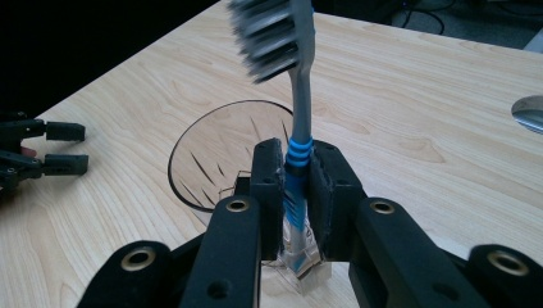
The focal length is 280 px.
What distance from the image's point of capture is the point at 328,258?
8.3cm

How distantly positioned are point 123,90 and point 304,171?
1.366 ft

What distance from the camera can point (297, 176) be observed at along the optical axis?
0.099 meters

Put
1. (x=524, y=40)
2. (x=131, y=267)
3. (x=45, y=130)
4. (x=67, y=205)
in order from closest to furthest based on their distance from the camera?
(x=131, y=267)
(x=67, y=205)
(x=45, y=130)
(x=524, y=40)

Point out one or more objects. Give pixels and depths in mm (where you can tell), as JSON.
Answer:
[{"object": "toothbrush", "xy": [301, 90], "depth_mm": 85}, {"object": "clear drinking glass", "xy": [220, 157]}, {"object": "grey disc", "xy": [528, 114], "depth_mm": 254}]

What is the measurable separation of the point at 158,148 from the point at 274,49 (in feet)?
0.916

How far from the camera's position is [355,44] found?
1.185 ft

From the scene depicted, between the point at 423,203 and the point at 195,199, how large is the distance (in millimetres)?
167

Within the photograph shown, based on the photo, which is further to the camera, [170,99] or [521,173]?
[170,99]

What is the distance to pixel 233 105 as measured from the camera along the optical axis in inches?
6.76

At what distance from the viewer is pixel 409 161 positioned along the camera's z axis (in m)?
0.235

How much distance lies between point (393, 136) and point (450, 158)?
48mm

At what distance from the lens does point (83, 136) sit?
36.0cm

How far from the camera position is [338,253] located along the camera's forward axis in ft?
0.271

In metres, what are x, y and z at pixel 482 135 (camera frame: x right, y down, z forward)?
(0.180, -0.016, 0.235)

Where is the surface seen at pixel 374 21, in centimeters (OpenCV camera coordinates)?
(56.2, -71.8, 148.7)

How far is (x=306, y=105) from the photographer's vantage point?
0.290 feet

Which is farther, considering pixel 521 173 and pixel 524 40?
pixel 524 40
